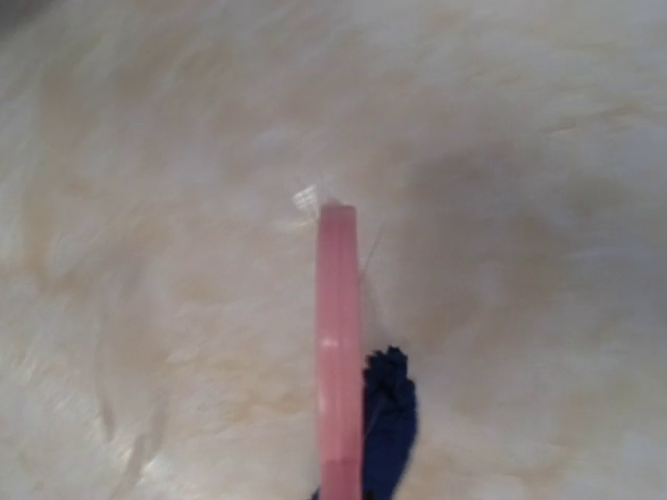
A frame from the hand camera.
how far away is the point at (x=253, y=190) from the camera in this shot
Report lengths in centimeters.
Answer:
Looks like 30.0 cm.
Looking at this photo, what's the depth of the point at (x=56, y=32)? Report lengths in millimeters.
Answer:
About 322 mm from the camera.
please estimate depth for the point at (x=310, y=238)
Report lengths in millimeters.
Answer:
295 mm, roughly.
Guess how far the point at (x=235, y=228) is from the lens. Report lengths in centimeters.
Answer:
Depth: 29.8 cm.
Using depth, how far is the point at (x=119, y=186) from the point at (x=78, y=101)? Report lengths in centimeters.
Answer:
Approximately 6.7 cm.
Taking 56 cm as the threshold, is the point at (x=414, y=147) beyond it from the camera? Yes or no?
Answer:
No
